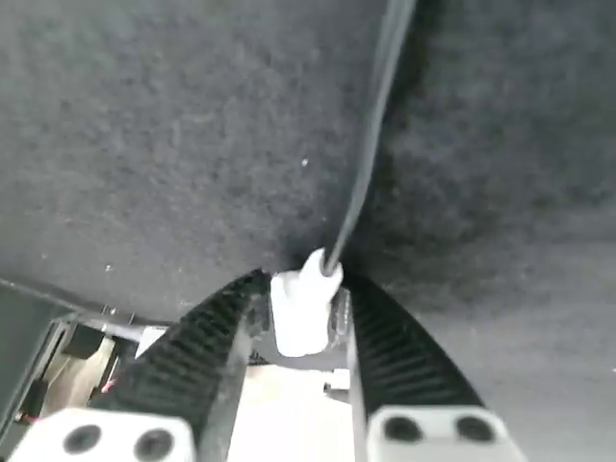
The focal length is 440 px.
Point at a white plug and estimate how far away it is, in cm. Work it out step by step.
Location: (302, 294)
Endpoints: (271, 302), (330, 302)
Apparent size = 330 - 271 = 59 px
Physical size ≈ 1.7 cm
Depth = focal length · physical size / apparent size = 440 · 1.7 / 59 = 12.7 cm
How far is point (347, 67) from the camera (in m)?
0.07
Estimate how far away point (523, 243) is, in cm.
10.0
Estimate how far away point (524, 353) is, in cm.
16.0
